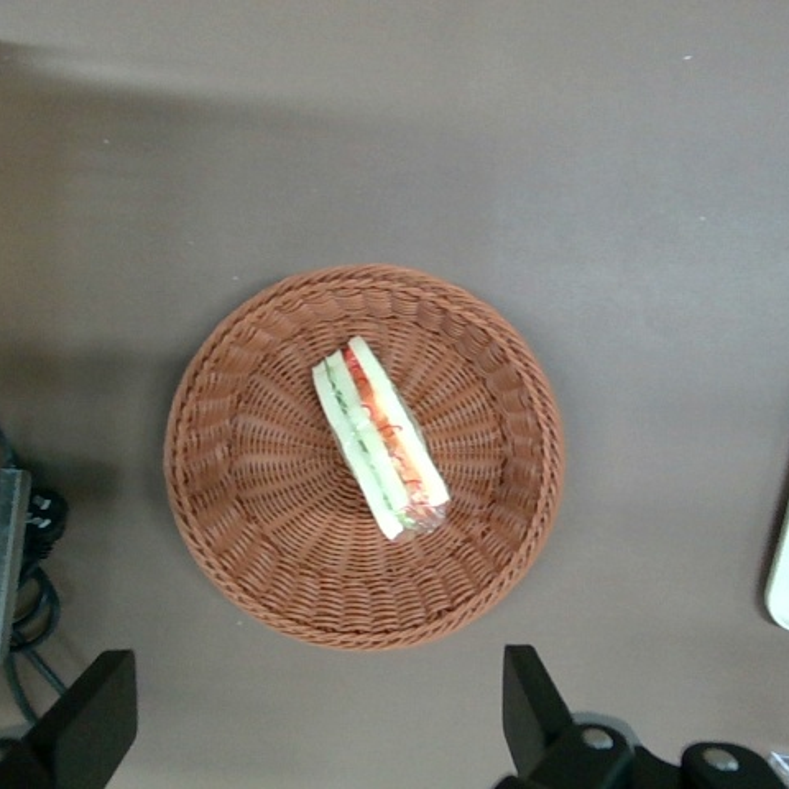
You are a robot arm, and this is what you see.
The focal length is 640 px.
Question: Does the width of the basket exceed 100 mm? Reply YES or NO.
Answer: YES

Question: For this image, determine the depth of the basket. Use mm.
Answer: Somewhere near 518 mm.

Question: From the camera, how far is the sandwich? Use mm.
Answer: 420 mm, roughly.

